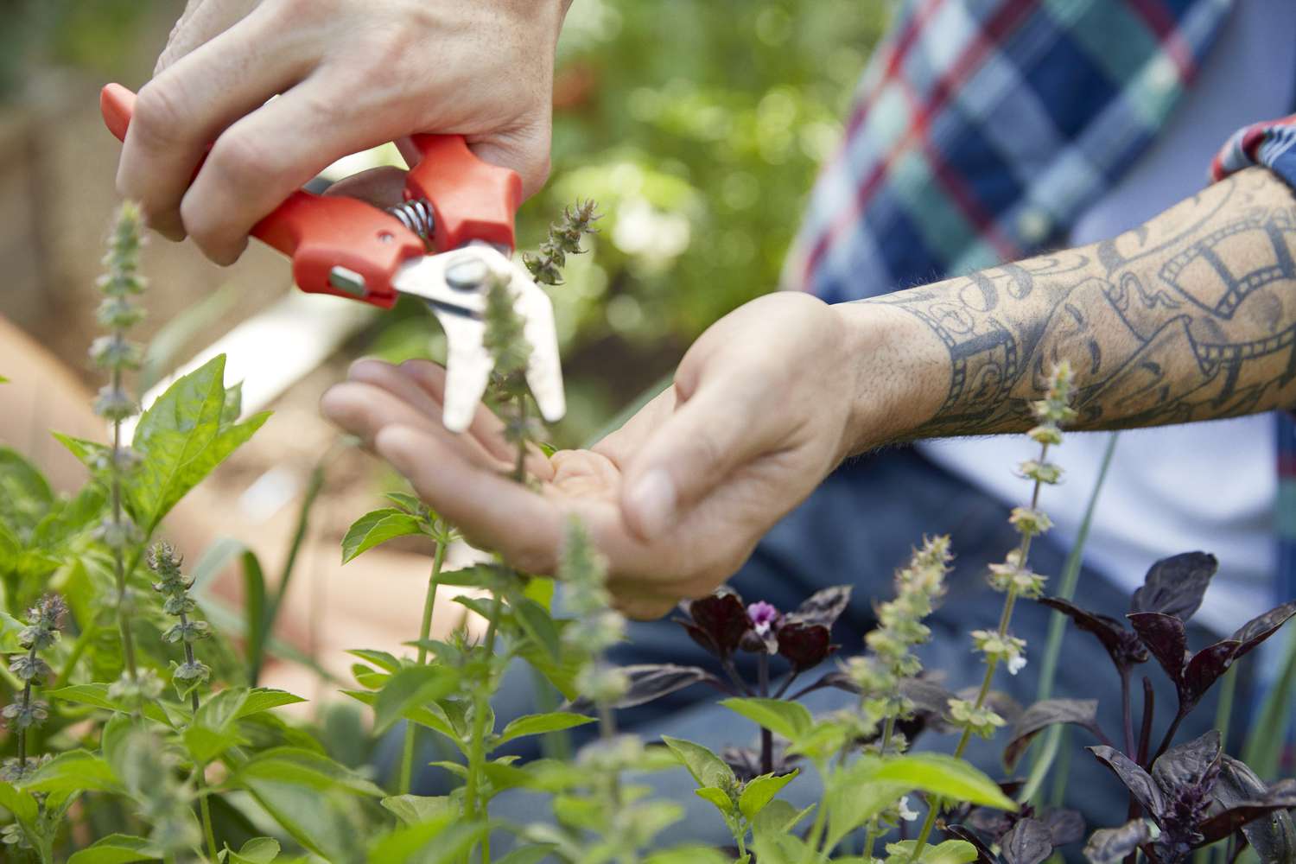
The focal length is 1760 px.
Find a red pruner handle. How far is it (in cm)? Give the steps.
Pixel: (316, 232)
Edges: (98, 105), (391, 276)
Size in the image = sqrt((391 - 98)^2 + (276 - 105)^2) = 339 px
Physical size: about 11.8 cm
Distance from the camera = focal length * physical size / size in the image = 1760 * 11.8 / 339 = 61.3 cm
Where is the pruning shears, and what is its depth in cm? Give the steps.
Pixel: (419, 256)
Edges: (111, 85), (555, 341)
Size in the image = sqrt((555 - 111)^2 + (341 - 85)^2) = 513 px
Physical size: about 17.8 cm
Distance from the camera = focal length * physical size / size in the image = 1760 * 17.8 / 513 = 61.1 cm
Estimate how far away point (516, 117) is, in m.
0.692
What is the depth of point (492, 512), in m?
0.508
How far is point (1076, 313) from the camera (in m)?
0.716
